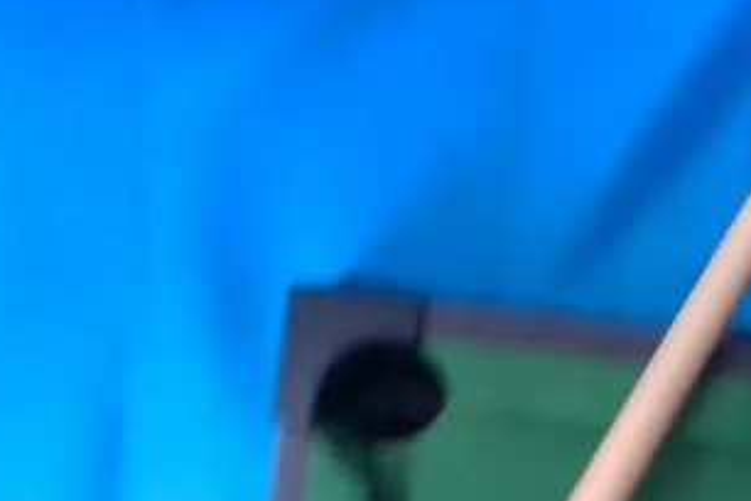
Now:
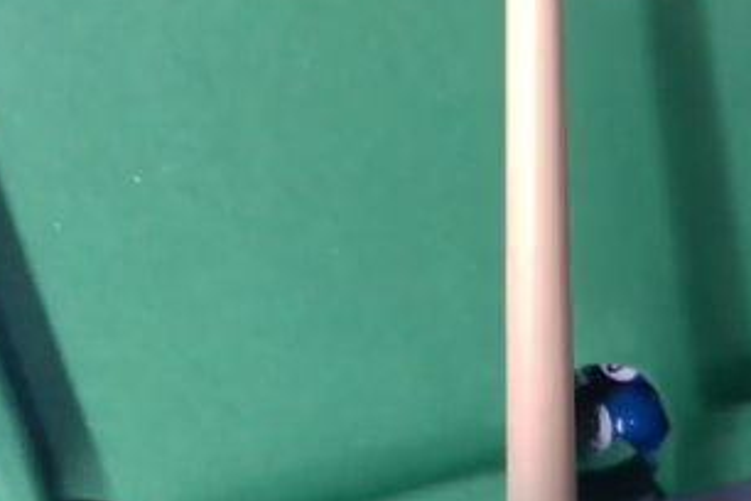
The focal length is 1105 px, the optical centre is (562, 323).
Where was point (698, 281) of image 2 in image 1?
out of view
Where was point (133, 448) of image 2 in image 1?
out of view
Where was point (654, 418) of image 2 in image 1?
out of view
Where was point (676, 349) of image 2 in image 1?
out of view
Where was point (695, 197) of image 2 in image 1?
out of view
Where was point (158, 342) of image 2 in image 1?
out of view
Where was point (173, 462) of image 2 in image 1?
out of view
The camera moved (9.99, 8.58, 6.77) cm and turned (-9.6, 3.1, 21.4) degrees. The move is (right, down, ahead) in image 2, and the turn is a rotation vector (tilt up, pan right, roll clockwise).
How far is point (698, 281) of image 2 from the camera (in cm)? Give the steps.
Match in image 1: out of view, so can't triangulate
Depth by eye ≈ 30.8 cm
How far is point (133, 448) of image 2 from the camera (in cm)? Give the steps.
Match in image 1: out of view, so can't triangulate
Depth by eye ≈ 30.2 cm
